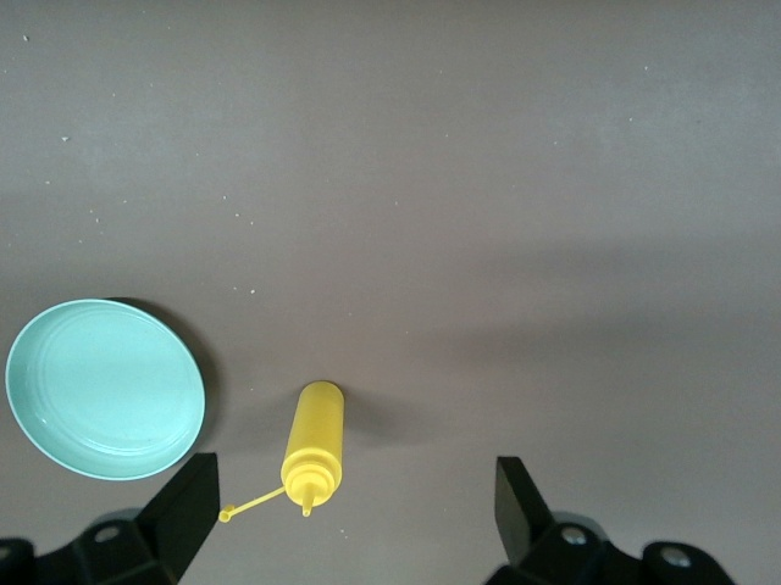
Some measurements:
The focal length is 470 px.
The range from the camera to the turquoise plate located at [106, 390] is 497 millimetres.
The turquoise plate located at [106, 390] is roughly 197 millimetres across.
